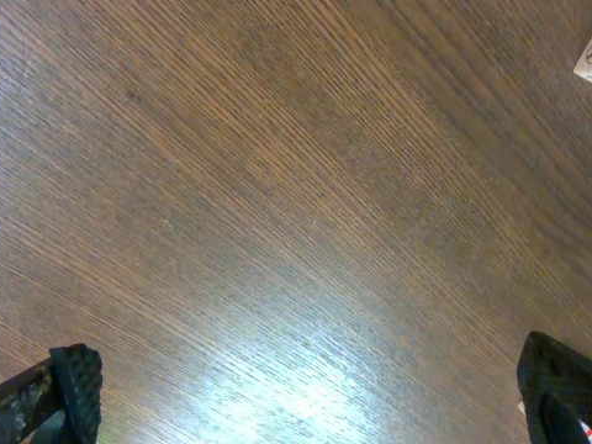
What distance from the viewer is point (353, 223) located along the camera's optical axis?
0.653ft

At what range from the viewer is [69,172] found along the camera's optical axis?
174 mm

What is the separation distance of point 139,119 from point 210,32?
4.6 cm

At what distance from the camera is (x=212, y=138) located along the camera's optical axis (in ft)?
0.579

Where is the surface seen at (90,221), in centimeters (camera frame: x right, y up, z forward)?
(-9.4, 0.0, 18.3)

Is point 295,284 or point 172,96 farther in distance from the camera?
point 295,284

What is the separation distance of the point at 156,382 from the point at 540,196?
22.8 cm

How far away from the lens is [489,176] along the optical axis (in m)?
0.199

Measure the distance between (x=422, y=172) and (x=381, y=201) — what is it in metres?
0.024

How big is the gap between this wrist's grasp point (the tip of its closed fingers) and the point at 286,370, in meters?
0.141

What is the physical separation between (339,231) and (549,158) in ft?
0.367

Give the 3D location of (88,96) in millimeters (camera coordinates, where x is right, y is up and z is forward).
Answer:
(-86, 52, 164)

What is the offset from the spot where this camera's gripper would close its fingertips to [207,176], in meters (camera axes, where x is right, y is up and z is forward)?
(-0.040, 0.054, 0.087)

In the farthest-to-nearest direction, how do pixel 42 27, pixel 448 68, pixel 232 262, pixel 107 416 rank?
pixel 107 416
pixel 232 262
pixel 448 68
pixel 42 27

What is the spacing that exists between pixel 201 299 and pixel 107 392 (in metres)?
0.112

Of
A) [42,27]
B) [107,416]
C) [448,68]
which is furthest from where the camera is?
[107,416]

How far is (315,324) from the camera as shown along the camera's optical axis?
21.8cm

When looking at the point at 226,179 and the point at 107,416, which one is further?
the point at 107,416

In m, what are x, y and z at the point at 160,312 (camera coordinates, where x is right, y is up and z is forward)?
(-0.069, -0.046, 0.204)

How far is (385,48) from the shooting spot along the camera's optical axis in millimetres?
171

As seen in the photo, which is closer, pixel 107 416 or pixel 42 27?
pixel 42 27

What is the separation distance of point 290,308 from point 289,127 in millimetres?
94

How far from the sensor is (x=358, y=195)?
194 mm

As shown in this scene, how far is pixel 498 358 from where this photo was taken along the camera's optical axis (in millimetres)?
243

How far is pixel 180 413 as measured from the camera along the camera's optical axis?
229 mm

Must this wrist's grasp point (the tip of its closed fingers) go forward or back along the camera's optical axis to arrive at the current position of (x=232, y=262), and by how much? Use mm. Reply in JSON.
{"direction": "forward", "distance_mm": 104}

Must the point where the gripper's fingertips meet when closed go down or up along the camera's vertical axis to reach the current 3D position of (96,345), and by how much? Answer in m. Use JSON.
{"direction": "down", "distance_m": 0.030}
